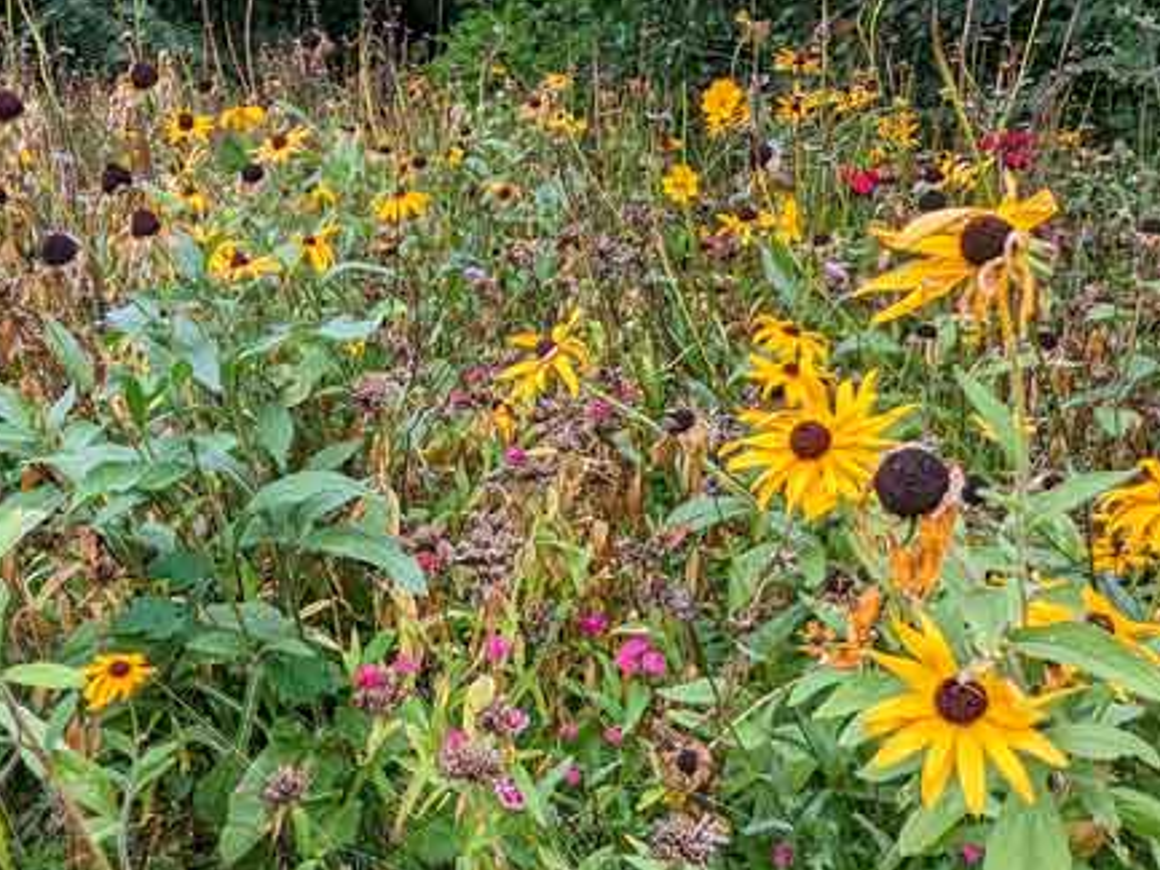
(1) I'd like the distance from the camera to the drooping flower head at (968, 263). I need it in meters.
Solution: 0.672
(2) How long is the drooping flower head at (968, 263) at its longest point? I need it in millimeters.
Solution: 90
